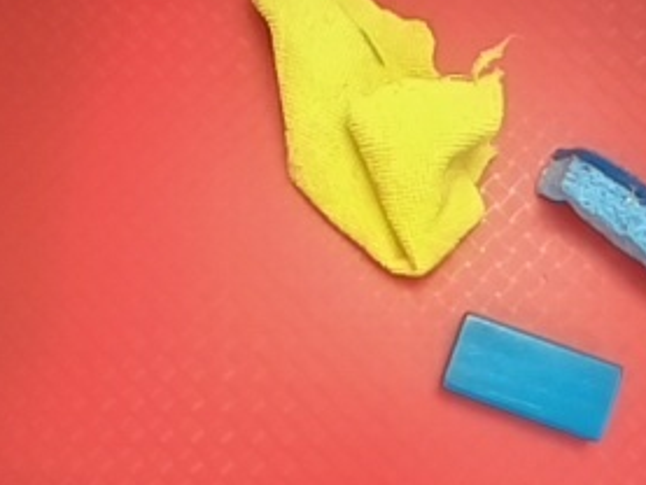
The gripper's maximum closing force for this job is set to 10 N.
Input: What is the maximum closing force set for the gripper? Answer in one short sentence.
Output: The maximum closing force is set to 10 N.
Input: Is the blue sponge located at column 633, row 222 less than 40 centimetres from the camera? Answer yes or no.
Output: yes
Input: Estimate the distance from the camera to point column 248, row 243. I need it in centimetres. Digits only.
Output: 29.6
Input: What is the depth value of the blue block located at column 528, row 376 in centimetres? Digits only.
Output: 26.7
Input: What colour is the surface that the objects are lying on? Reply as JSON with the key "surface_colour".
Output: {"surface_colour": "red"}
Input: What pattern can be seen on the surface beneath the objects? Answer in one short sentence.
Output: The surface has a faint criss-cross, woven-looking pattern.
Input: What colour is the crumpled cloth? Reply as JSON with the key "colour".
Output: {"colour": "yellow"}
